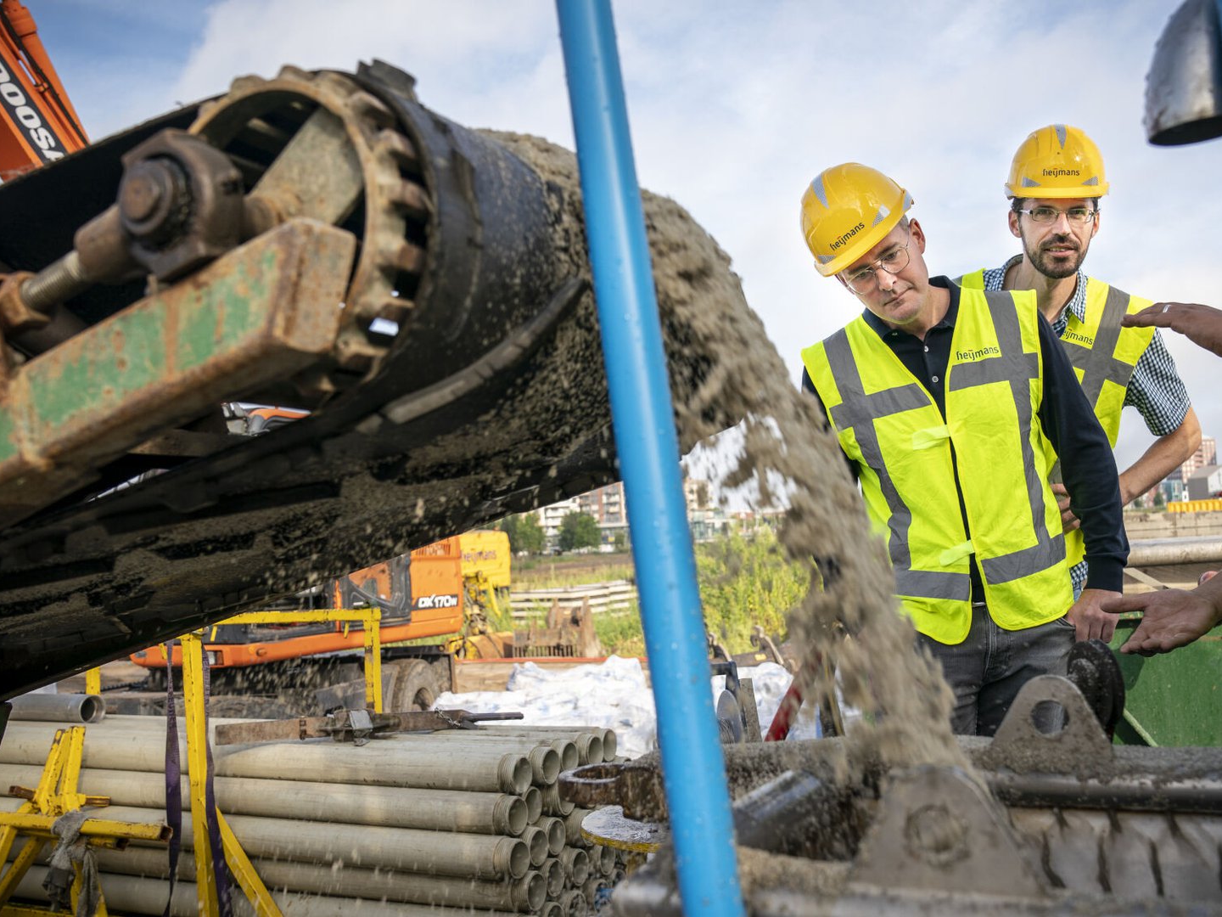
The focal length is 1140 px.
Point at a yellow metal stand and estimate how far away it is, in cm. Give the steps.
Pixel: (201, 750)
Edge pixels: (201, 913), (309, 612)
Span in the image = √((309 − 201)² + (913 − 612)²) = 320 px
True span ≈ 82.9 cm
Distance = focal length × true span / span in the image = 1140 × 82.9 / 320 = 295.3 cm
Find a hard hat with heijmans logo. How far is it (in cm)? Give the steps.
Pixel: (849, 214)
Edge pixels: (811, 251), (886, 175)
Span in the image = √((886 − 811)² + (251 − 175)²) = 107 px
True span ≈ 21.5 cm
Distance = focal length × true span / span in the image = 1140 × 21.5 / 107 = 229.1 cm
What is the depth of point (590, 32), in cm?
94.3
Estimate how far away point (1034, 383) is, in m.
2.230
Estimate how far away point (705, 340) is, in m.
1.259
